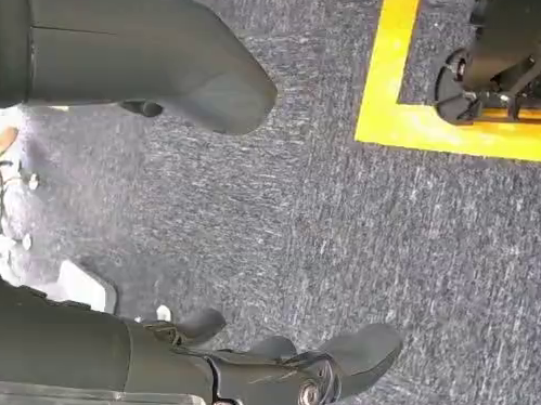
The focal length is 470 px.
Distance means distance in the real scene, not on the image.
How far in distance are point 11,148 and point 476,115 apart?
1.77 meters

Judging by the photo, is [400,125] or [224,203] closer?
[400,125]

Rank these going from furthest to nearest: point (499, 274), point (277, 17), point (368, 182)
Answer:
point (277, 17) > point (368, 182) > point (499, 274)

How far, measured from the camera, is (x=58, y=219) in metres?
1.48

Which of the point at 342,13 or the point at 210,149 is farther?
the point at 210,149

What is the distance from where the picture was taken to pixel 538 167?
0.56 metres

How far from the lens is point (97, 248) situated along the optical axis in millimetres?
1284

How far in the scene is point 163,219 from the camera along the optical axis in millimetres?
1087

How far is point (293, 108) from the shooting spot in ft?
2.78

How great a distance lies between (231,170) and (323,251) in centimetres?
28.4

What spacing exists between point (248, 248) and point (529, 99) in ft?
1.72

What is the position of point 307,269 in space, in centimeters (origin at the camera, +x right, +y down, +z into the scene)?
(6.2, 11.2, 78.1)

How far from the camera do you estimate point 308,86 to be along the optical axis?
828 mm

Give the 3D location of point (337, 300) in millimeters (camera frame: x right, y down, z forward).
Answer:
(106, 155, 733)

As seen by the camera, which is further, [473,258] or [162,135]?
[162,135]

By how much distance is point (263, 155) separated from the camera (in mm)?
883

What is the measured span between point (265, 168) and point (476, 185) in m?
0.39

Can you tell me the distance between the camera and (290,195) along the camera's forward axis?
2.719ft

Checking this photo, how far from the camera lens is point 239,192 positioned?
0.92 metres

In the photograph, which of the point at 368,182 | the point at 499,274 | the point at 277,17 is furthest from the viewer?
the point at 277,17

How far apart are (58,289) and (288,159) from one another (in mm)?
908

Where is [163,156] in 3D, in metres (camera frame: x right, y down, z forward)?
(-0.252, -0.108, 1.112)

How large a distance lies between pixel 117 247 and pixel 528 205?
0.97 metres
